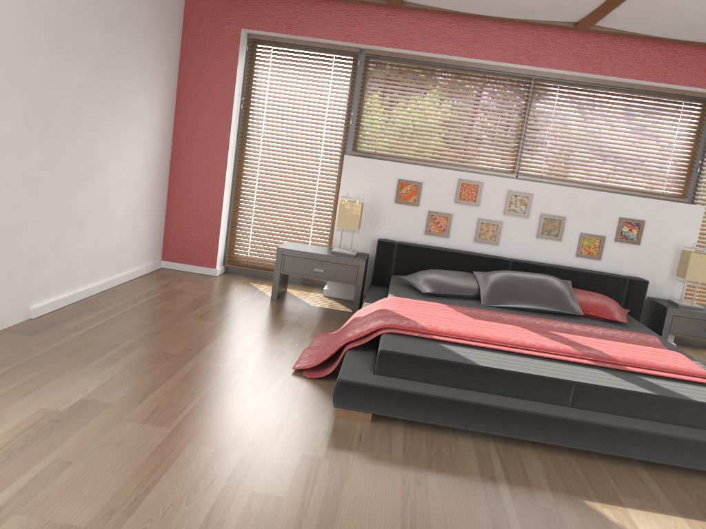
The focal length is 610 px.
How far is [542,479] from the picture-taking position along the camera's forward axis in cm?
249

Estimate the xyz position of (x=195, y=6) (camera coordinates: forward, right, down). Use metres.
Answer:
(5.06, -1.30, -2.14)

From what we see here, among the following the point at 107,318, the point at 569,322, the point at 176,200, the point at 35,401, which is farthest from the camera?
the point at 176,200

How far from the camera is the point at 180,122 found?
5.22 meters

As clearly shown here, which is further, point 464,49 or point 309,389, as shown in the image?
point 464,49

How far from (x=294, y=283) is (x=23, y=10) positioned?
121 inches

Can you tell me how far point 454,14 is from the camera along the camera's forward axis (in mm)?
4656

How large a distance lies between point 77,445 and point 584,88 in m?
4.62

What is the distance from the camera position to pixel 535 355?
311cm

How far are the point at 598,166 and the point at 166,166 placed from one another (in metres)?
3.65

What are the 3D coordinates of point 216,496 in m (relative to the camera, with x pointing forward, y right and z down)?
(2.05, -0.46, 0.78)

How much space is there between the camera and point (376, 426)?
9.09ft

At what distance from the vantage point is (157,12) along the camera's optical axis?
4.59m

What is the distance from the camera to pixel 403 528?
6.62 ft

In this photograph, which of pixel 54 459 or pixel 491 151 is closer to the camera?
pixel 54 459

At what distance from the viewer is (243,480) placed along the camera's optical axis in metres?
2.17

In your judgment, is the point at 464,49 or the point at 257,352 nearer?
the point at 257,352

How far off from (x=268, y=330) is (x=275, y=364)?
25.4 inches

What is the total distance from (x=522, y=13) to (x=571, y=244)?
1838 millimetres

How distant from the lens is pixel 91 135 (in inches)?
155

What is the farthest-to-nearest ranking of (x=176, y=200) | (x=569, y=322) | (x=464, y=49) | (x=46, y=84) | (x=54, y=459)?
(x=176, y=200) > (x=464, y=49) > (x=569, y=322) > (x=46, y=84) > (x=54, y=459)

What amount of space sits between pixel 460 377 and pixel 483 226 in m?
2.38

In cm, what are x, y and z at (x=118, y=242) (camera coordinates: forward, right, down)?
(453, -174, -16)
